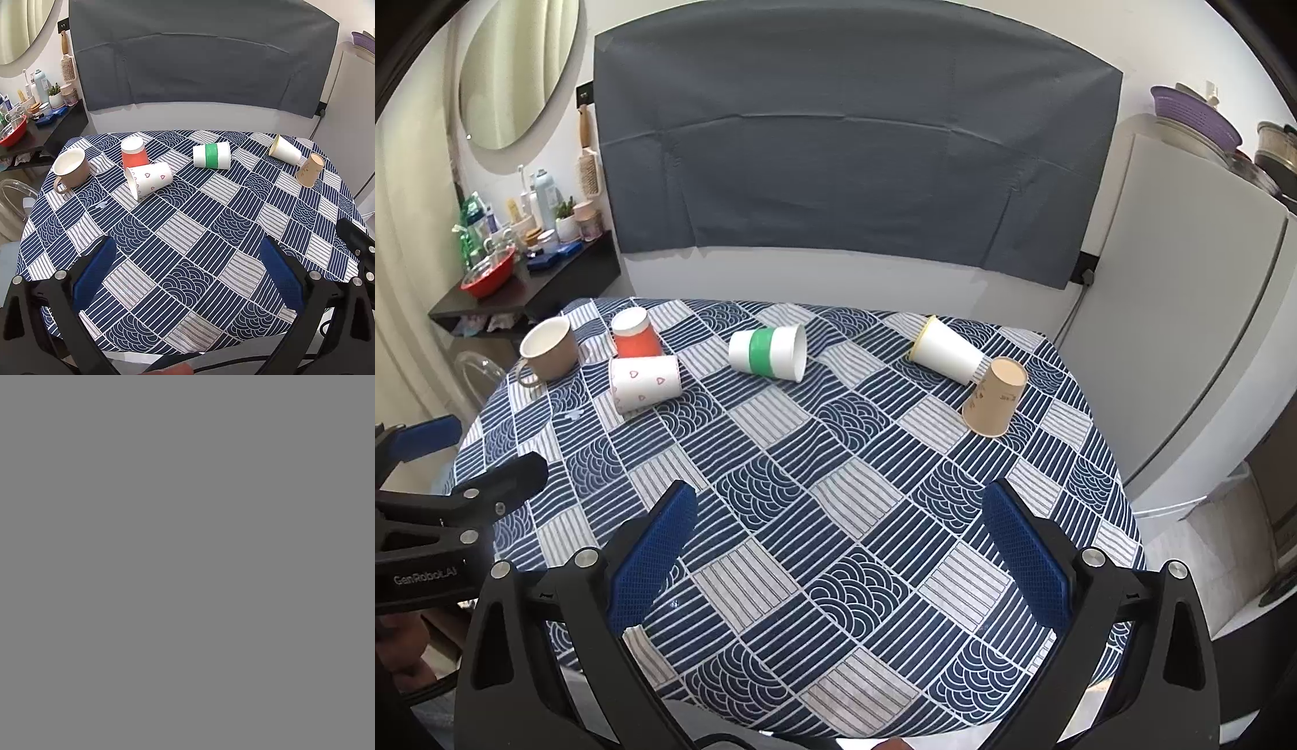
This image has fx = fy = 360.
Is it the case that the spot at column 783, row 289 is closer to the camera than the heart-print cup @ column 644, row 381? Yes or no?
No.
How far would I have to move to get from the green-banded white cup @ column 768, row 353 to the heart-print cup @ column 644, row 381 in a straight line?
Best guess: 16 centimeters.
Give the range difference of the spot at column 977, row 226 relative to the tan cup @ column 997, row 396.
Something like 29 centimeters.
Find the depth of the green-banded white cup @ column 768, row 353.
That's 43 centimeters.
How far does the red cup @ column 636, row 341 lie from the point of view of this shot?
About 41 centimeters from the camera.
